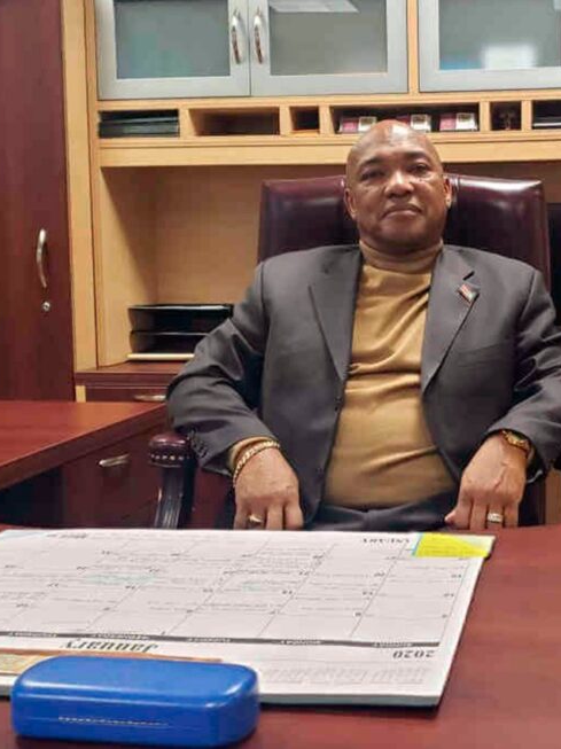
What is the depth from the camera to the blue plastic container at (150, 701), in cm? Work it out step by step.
Edge pixels: (9, 693), (260, 709)
True span across the view ≈ 16.4 cm
Span in the image = √((260 − 9)² + (709 − 693)²) = 252 px
Focal length ≈ 1110 px
Depth = focal length × true span ÷ span in the image = 1110 × 16.4 ÷ 252 = 72.2 cm
